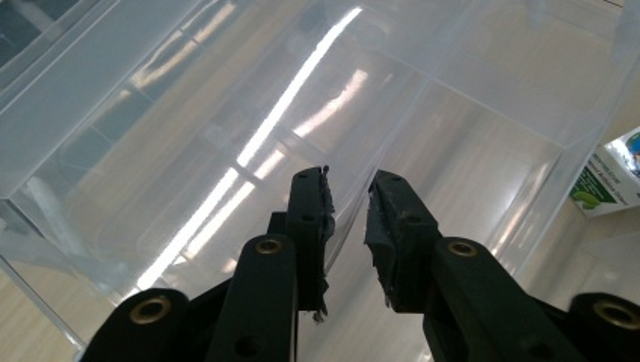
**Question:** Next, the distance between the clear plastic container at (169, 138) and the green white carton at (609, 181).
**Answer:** 0.364 m.

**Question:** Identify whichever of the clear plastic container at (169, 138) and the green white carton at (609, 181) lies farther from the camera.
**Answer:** The clear plastic container.

